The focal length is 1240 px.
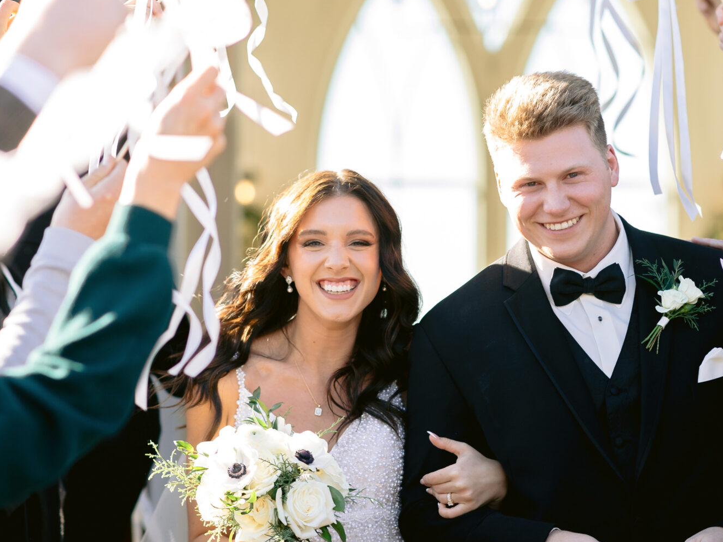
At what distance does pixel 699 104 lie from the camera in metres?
9.71

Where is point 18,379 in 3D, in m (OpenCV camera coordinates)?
(-0.41, 0.13, 1.54)

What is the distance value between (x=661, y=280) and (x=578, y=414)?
389mm

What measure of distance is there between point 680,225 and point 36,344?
8197 millimetres

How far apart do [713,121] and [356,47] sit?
2.90 meters

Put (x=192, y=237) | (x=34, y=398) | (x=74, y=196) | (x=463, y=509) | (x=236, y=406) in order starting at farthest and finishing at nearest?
1. (x=192, y=237)
2. (x=236, y=406)
3. (x=463, y=509)
4. (x=74, y=196)
5. (x=34, y=398)

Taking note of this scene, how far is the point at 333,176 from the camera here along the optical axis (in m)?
3.49

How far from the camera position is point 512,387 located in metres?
2.87

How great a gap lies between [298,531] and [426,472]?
349 millimetres

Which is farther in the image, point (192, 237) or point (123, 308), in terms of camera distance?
point (192, 237)

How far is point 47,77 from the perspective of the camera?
1.64 m

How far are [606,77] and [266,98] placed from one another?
10.5 feet

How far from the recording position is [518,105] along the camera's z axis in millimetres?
2966

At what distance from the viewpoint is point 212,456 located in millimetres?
2933

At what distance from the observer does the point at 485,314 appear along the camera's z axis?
2.99 metres

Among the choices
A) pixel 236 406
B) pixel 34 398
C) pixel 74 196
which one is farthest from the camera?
pixel 236 406

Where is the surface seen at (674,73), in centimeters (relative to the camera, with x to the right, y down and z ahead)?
(71, -45, 280)

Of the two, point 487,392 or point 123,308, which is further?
point 487,392

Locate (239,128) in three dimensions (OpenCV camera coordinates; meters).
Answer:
(-0.89, -1.05, 9.26)

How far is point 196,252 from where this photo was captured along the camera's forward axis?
2.13m

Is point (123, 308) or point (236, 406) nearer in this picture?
point (123, 308)

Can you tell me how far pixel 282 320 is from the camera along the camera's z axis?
3.55 meters

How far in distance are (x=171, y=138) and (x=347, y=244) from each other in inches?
68.5
